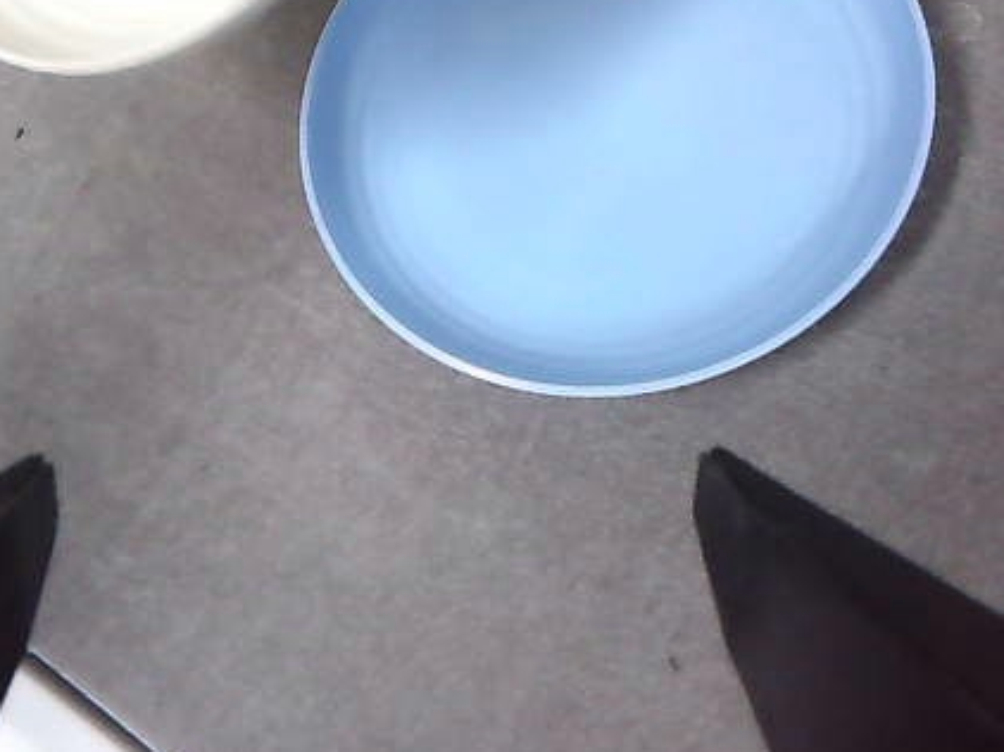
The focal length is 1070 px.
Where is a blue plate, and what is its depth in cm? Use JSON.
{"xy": [619, 120], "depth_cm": 36.2}
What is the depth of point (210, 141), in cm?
40.9
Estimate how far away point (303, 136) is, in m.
0.369
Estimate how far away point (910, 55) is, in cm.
32.6
